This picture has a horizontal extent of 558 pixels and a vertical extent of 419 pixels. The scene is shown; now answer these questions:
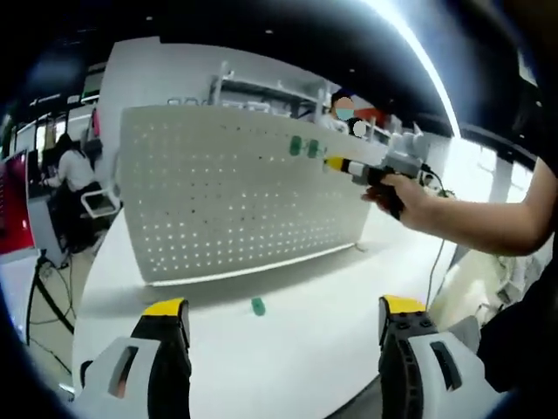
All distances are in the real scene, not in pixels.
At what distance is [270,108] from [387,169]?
7.267 ft

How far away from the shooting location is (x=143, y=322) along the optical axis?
6.3cm

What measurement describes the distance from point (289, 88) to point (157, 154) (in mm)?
3247

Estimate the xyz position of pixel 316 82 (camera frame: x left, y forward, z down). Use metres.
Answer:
(-0.586, 2.598, -2.271)

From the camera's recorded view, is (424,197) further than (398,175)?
No

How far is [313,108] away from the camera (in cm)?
278.7

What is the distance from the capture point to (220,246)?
0.38 m

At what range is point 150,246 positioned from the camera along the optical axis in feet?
0.98

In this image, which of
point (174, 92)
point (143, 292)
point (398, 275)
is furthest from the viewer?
point (174, 92)

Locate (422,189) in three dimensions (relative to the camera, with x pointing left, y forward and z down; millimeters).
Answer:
(-218, 227, -37)

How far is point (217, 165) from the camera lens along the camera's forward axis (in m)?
0.31

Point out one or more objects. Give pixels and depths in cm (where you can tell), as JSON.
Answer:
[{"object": "white table", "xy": [296, 349], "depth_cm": 27.0}, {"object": "seated person", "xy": [74, 170]}, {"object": "white pegboard mounting plate", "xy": [236, 196], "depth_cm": 35.8}]

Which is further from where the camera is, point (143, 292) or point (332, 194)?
point (332, 194)

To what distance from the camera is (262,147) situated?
34.2cm

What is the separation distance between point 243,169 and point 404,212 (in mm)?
300

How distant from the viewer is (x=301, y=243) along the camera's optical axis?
1.671ft

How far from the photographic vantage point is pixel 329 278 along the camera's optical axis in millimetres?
472

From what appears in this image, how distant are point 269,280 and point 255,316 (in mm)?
118
